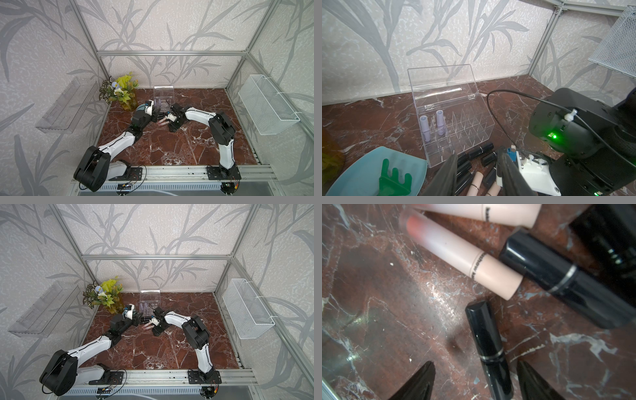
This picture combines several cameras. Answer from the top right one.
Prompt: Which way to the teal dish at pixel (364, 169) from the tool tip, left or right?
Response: left

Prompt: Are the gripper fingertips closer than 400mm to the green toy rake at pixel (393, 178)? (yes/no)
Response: yes

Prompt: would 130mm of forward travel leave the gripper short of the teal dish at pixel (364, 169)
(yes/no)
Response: no

